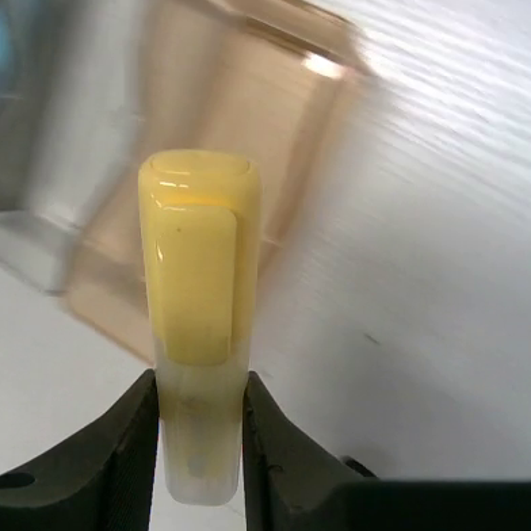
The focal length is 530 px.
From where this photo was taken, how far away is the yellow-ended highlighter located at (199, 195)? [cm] 10.1
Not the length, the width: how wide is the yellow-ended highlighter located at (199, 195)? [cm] 2.2
